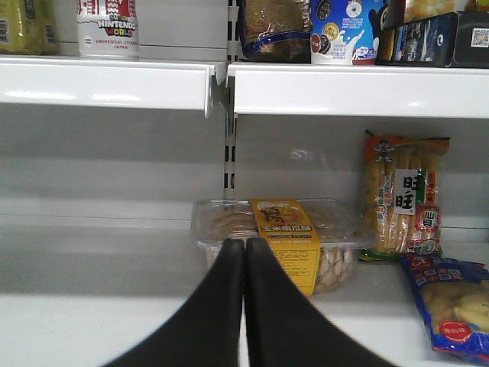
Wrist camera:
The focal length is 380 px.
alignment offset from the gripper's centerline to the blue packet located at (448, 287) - Right by 25.1cm and down by 22.7cm
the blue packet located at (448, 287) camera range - 46.5cm
